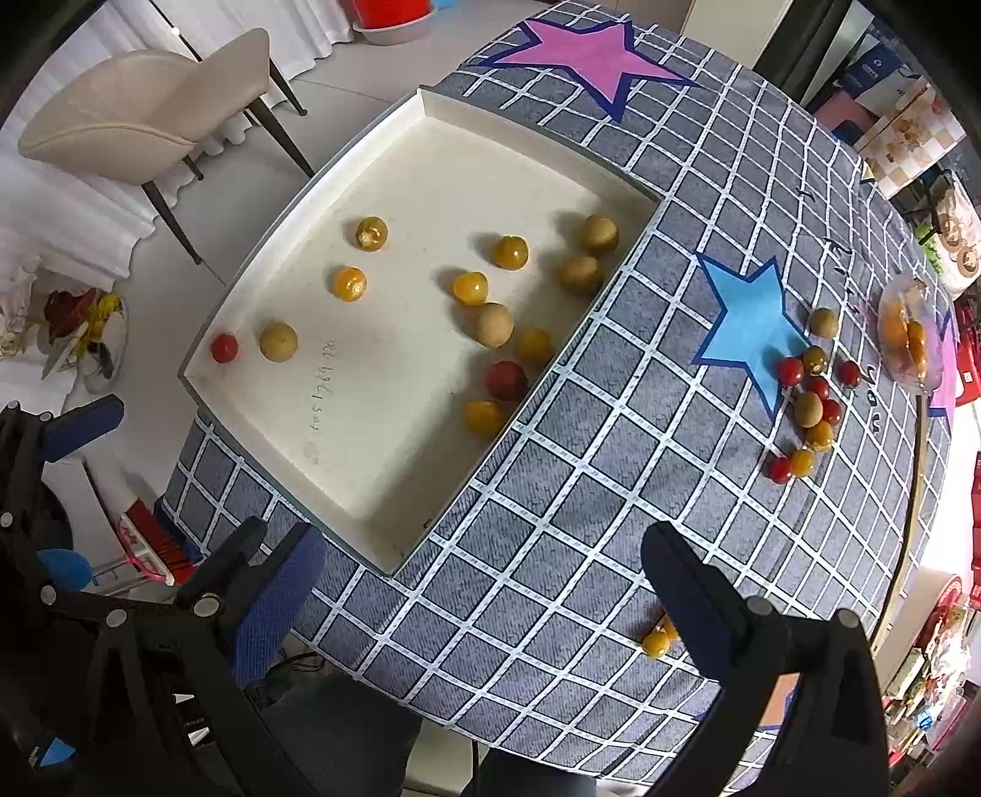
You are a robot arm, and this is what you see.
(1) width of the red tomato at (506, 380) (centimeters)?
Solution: 2.4 centimeters.
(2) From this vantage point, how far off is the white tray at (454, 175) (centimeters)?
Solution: 23.5 centimeters.
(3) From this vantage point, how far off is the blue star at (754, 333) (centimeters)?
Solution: 22.0 centimeters.
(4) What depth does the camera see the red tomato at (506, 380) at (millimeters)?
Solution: 208 millimeters.
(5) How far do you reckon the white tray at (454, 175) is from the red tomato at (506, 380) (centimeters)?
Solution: 16.3 centimeters.
